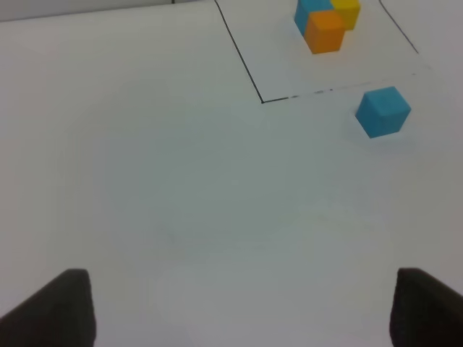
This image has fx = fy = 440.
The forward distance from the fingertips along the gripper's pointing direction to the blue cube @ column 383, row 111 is thirty-seven centimetres.
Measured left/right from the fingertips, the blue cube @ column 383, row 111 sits sixteen centimetres right.
